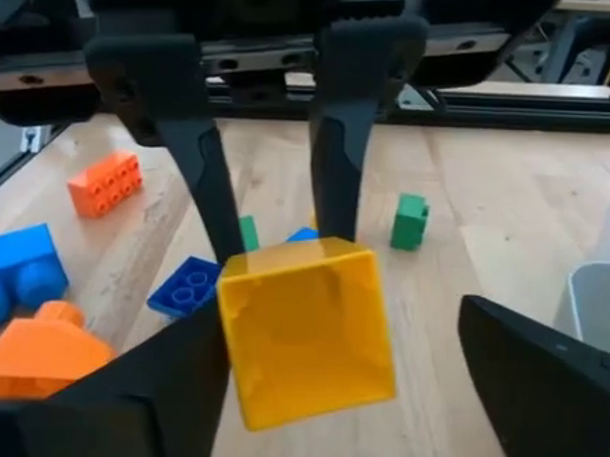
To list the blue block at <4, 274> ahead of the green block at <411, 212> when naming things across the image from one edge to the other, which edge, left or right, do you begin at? Left
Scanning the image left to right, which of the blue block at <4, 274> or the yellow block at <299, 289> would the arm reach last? The yellow block
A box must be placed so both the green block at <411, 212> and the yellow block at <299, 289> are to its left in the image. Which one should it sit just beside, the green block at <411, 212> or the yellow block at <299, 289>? The green block
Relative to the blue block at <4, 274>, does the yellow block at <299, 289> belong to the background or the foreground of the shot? The foreground
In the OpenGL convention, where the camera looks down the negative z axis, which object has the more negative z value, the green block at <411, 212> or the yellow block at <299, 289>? The green block
